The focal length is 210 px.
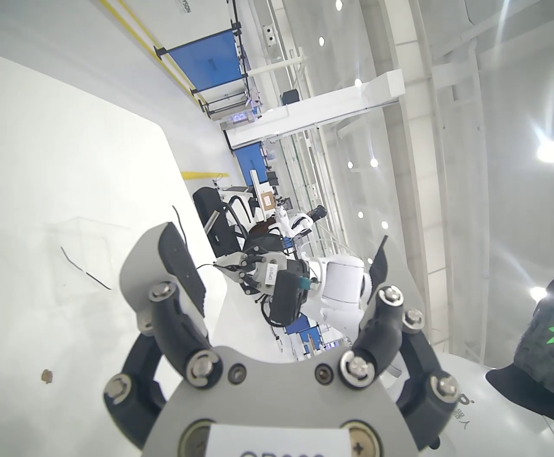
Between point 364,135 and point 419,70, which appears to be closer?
point 419,70

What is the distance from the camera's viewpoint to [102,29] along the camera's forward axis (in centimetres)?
149.2

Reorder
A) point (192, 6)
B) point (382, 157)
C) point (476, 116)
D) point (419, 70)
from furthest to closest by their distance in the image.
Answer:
1. point (382, 157)
2. point (419, 70)
3. point (476, 116)
4. point (192, 6)

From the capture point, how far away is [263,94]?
477.8 cm

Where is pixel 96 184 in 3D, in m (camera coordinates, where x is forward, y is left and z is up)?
(0.315, 0.295, 0.071)

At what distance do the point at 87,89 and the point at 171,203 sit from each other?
143.3 cm

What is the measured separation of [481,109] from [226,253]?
3567 mm

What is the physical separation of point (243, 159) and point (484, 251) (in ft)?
17.661

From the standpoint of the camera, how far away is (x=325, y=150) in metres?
5.558

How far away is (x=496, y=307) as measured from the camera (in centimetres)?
316.0

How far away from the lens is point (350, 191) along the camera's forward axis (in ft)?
18.354

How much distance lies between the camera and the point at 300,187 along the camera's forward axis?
5.927 meters

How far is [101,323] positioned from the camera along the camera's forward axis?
0.254 metres

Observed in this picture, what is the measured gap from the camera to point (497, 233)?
2818mm

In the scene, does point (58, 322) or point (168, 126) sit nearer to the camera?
point (58, 322)

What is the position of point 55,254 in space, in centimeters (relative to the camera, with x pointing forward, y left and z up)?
(22.3, 26.2, -3.0)

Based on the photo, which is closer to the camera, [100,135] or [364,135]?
[100,135]

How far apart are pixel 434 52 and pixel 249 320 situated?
16.094ft

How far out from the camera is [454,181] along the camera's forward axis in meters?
3.306

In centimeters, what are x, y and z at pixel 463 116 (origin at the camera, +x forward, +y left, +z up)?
(277.2, -260.4, 161.1)

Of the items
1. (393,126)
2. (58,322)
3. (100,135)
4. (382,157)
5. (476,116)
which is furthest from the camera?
(382,157)

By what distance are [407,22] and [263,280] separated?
4.464 m

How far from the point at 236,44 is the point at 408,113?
2.900m
